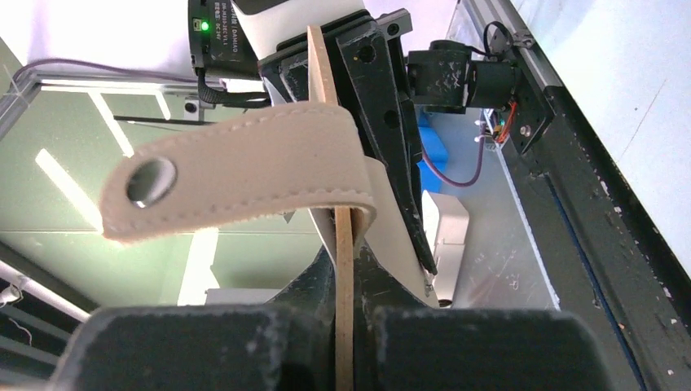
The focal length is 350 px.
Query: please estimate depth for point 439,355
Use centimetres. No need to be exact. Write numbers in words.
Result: Three centimetres.
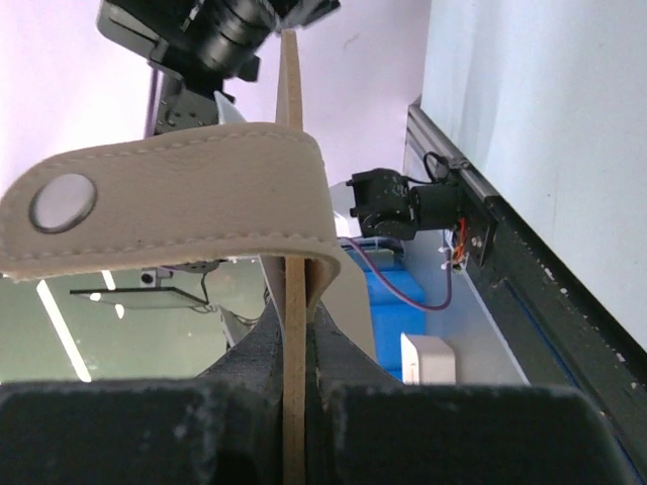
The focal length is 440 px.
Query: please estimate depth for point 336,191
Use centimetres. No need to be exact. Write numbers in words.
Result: Fifty-seven centimetres.
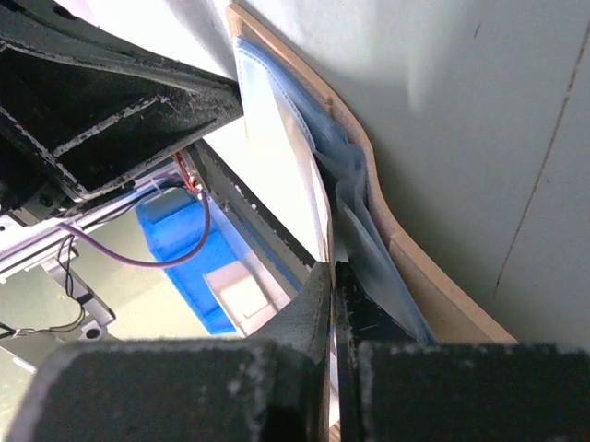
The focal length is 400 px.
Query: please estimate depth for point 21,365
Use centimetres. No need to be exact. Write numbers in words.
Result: Seventy-two centimetres.
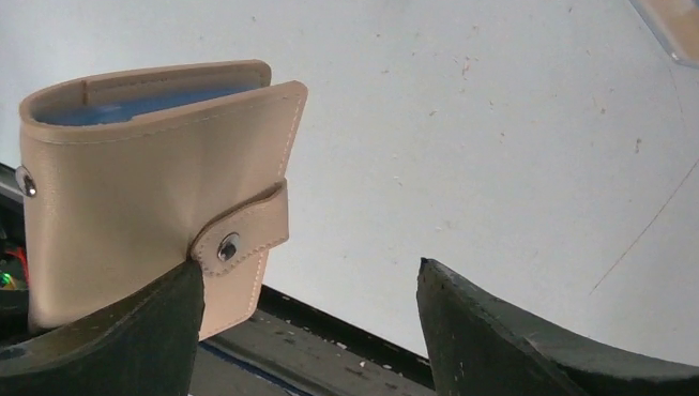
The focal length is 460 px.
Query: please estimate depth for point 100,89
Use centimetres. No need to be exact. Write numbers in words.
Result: Ten centimetres.
